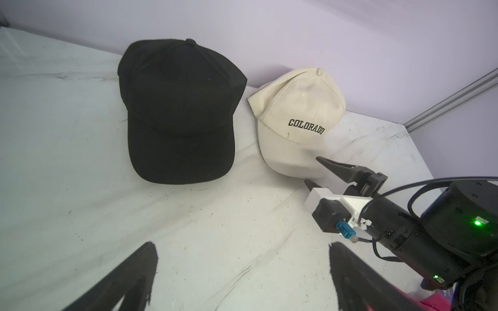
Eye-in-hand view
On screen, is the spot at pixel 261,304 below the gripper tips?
Yes.
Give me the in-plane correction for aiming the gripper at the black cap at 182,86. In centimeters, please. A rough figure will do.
Needs 9 centimeters left and 5 centimeters up to point at the black cap at 182,86.
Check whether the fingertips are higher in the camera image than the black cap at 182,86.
No.
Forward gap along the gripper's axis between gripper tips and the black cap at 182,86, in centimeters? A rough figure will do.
The black cap at 182,86: 20 centimeters.
